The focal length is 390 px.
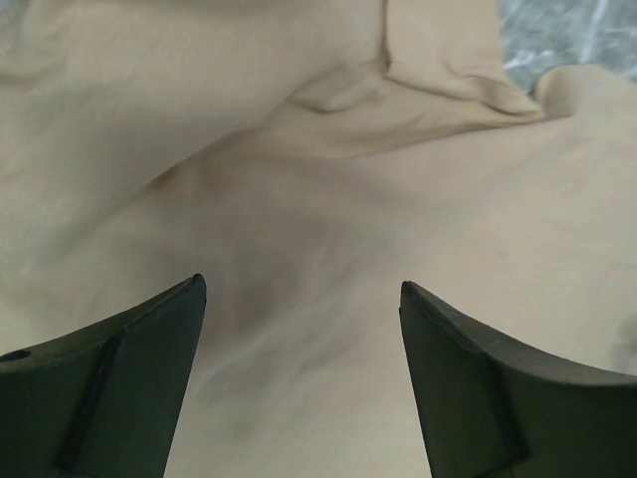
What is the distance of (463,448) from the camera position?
0.280 ft

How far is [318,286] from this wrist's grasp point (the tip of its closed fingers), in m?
0.062

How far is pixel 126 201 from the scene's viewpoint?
0.162m

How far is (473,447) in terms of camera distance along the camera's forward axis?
0.080 meters

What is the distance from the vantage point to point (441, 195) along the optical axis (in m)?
0.227

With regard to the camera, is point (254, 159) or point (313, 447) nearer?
point (254, 159)

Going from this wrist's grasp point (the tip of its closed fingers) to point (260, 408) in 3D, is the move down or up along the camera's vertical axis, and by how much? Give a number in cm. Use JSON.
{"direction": "down", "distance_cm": 7.6}

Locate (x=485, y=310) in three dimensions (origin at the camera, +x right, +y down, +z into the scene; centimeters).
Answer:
(11.6, 4.7, 26.8)

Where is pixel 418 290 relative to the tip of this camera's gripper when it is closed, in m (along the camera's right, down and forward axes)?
(0.040, -0.001, -0.020)

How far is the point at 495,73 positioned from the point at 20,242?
24.7 cm

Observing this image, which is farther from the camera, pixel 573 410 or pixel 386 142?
pixel 386 142

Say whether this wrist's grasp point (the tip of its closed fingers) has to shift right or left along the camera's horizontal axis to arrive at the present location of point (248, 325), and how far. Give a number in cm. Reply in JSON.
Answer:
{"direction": "left", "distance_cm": 2.9}

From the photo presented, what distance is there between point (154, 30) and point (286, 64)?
0.055 metres

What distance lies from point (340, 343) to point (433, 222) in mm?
89

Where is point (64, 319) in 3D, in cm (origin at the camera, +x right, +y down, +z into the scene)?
(-10.8, 3.3, 16.5)

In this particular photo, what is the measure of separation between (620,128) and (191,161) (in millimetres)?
294

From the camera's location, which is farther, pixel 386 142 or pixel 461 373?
pixel 386 142

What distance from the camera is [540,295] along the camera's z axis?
11.34 inches

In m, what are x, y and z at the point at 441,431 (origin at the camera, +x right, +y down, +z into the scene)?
(0.032, 0.049, 0.100)

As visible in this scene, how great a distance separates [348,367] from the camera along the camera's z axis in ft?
0.767

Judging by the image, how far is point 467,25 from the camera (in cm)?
20.3

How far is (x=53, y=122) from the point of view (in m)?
0.145

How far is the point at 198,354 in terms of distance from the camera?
193 millimetres

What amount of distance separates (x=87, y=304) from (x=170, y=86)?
99mm

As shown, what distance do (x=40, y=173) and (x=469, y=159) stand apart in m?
0.212

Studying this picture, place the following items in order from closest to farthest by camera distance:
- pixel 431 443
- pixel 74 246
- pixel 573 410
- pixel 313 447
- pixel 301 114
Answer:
pixel 573 410, pixel 431 443, pixel 74 246, pixel 301 114, pixel 313 447

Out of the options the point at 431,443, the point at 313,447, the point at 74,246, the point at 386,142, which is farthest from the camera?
the point at 313,447
